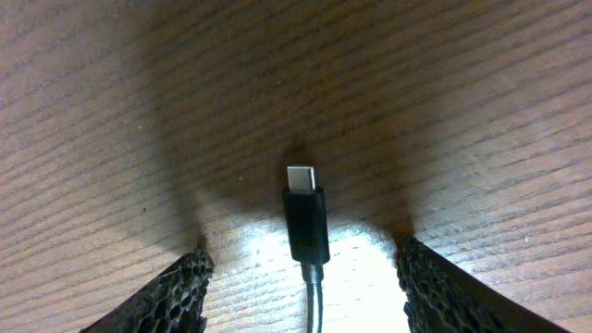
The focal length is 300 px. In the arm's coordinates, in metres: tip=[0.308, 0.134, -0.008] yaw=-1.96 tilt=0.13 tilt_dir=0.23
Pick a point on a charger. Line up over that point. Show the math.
Charger: at (305, 227)
Spot straight below the gripper: (293, 265)
Error right in the picture ~ 0.004 m
Error up in the picture ~ 0.020 m
Picture right, in the arm's axes = (cos(yaw), sin(yaw)) = (cos(-1.96), sin(-1.96)) = (-0.379, -0.925)
Picture up, in the arm's axes = (-sin(yaw), cos(yaw)) = (0.925, -0.379)
Move = error right * picture right + error up * picture up = 0.004 * (-0.379, -0.925) + 0.020 * (0.925, -0.379) = (0.017, -0.011) m
Goal = tip + move = (0.308, 0.134) + (0.017, -0.011) = (0.325, 0.123) m
Distance to move = sqrt(0.017**2 + (-0.011)**2) = 0.02025 m
Lined up to begin with (within 0.02 m)? 0.02025 >= 0.02, so no
